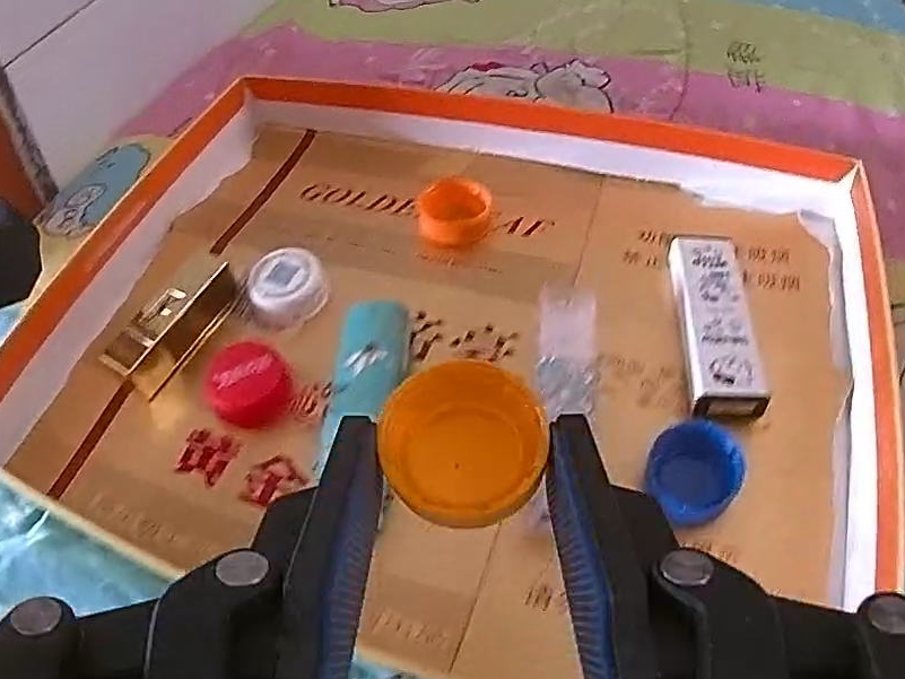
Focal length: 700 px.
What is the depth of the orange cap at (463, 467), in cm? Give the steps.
True size ≈ 3.0 cm
Edge pixels: (463, 358), (463, 529)
Size in pixels = 529 - 358 = 171 px
Distance = focal length * true size / size in pixels = 700 * 3.0 / 171 = 12.3 cm
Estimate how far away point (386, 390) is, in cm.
21.8
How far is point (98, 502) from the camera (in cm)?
20.2
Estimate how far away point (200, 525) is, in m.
0.198
